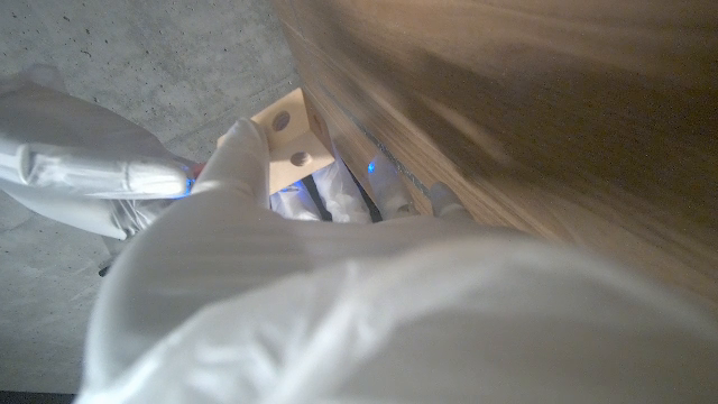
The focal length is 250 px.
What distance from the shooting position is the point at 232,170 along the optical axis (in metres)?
0.081

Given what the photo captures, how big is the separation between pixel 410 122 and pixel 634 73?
0.174m

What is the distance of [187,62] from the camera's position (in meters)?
0.622

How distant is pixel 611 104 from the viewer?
9.4 centimetres

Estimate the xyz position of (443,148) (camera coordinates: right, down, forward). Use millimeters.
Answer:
(78, -48, 216)

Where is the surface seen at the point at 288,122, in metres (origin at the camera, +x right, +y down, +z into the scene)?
(-0.032, -0.039, 0.122)

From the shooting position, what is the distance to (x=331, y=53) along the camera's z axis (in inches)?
14.64

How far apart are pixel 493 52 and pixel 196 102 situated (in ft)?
2.519

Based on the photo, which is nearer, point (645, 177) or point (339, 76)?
point (645, 177)

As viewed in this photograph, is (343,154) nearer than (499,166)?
No

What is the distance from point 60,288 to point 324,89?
1068 millimetres

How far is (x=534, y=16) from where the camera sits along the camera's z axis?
10.4cm

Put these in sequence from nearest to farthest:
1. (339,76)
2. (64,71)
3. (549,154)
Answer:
(549,154), (339,76), (64,71)

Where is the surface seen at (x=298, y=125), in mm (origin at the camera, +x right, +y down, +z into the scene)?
(-26, -37, 120)

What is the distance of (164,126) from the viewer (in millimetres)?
680

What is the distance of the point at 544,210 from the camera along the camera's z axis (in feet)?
0.484

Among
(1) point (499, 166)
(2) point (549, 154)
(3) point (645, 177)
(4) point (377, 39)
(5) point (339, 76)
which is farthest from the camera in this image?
(5) point (339, 76)

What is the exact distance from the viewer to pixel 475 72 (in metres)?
0.146

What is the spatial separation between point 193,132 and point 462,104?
2.564ft

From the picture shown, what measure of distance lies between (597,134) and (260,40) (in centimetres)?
76.1

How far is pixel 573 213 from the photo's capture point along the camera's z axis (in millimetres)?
131

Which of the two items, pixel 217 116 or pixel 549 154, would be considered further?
pixel 217 116

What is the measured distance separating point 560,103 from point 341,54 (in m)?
0.287
